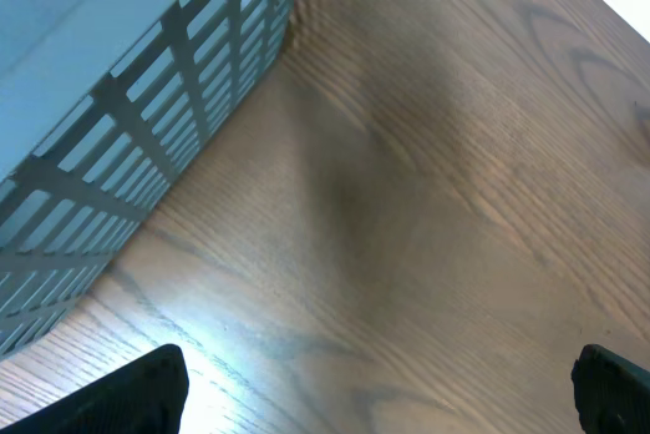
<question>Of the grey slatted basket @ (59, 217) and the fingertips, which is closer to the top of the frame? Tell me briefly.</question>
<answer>The grey slatted basket @ (59, 217) is closer to the top edge than the fingertips.</answer>
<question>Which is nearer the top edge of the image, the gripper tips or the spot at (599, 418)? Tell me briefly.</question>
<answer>The gripper tips are nearer the top of the image than the spot at (599, 418).</answer>
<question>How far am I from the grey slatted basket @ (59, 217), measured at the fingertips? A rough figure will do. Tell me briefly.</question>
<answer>0.17 metres from the fingertips.</answer>
